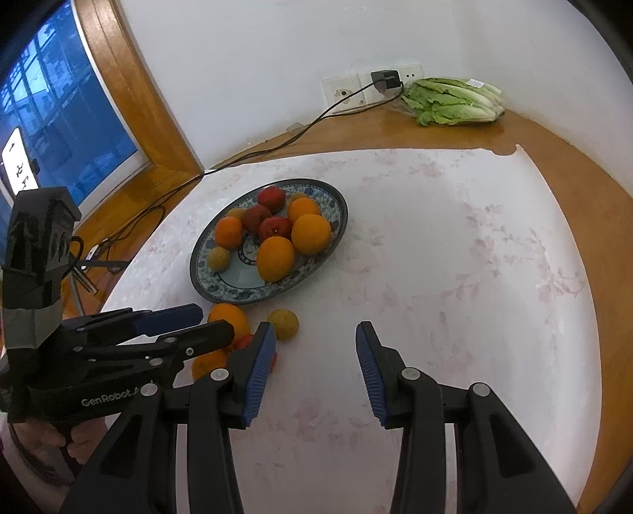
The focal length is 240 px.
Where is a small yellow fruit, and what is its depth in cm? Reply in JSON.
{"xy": [284, 320], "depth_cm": 16.6}
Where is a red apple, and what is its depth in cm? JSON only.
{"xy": [271, 197], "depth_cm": 25.7}
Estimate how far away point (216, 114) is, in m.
0.43
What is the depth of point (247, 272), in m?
0.23
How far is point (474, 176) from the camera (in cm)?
22.9
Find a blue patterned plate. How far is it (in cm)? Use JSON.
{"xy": [240, 284], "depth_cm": 21.9}
